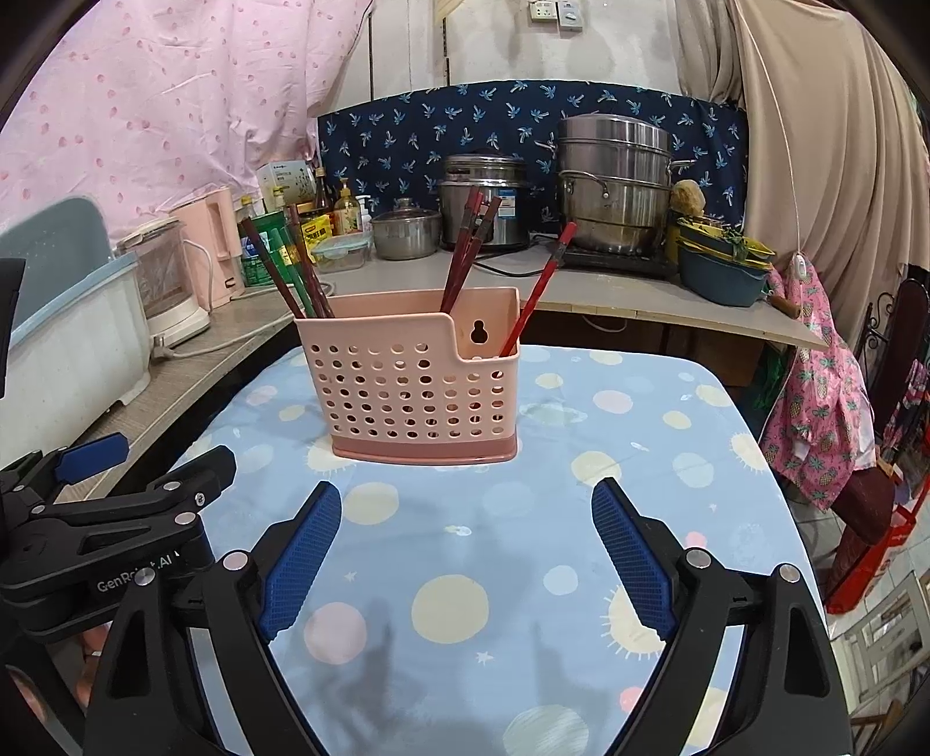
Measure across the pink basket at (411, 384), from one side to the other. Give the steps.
True size ≈ 15.9 cm
Edges: (407, 291), (411, 464)
Size in pixels = √((411 - 407)² + (464 - 291)²) = 173 px
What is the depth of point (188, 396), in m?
0.34
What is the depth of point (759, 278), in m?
0.53
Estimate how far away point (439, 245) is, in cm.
92.9
